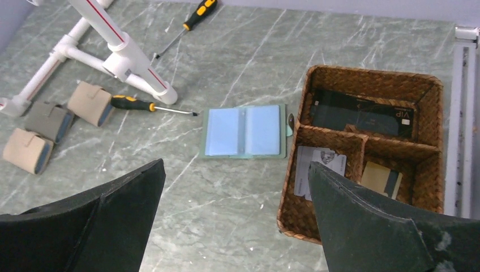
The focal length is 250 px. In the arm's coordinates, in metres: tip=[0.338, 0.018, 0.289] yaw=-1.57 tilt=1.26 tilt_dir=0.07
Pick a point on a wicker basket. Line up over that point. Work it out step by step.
Wicker basket: at (407, 90)
Spot straight below the gripper: (277, 209)
Offset right in the image ≈ 0.221 m
Offset up in the image ≈ 0.179 m
Image right, in the arm's axes = (cos(yaw), sin(yaw)) = (cos(-1.57), sin(-1.57)) = (0.001, -1.000)
Image up, in the arm's axes = (-sin(yaw), cos(yaw)) = (1.000, 0.001)
Move = offset right × image right + offset up × image up = 0.221 × (0.001, -1.000) + 0.179 × (1.000, 0.001) = (0.179, -0.221) m
Target = tip + move = (0.338, 0.018) + (0.179, -0.221) = (0.517, -0.203) m
Distance to move = √(0.179² + (-0.221)²) = 0.284 m
Lined up before moving (within 0.02 m)? 0.284 ≥ 0.02, so no
